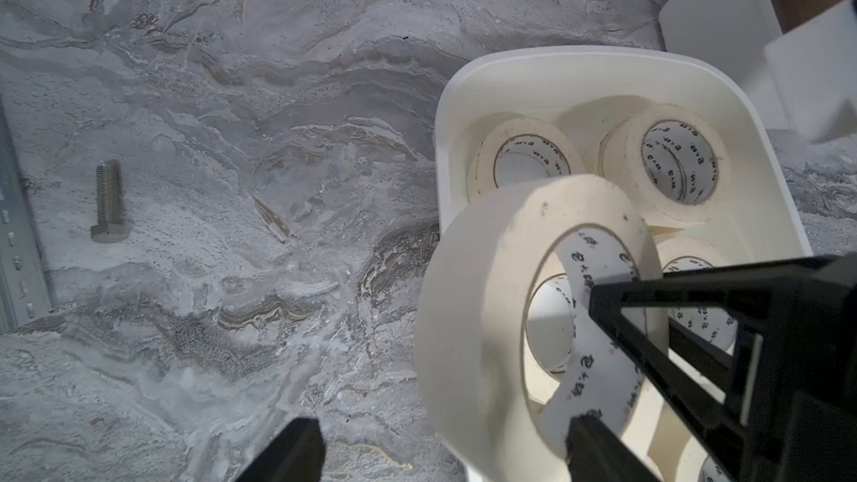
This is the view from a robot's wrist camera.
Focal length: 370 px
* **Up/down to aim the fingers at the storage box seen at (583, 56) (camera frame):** Up.
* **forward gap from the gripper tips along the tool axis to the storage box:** 32cm.
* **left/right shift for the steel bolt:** Left by 29cm.
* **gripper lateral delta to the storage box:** Right by 13cm.
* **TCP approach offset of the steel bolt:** 23cm.
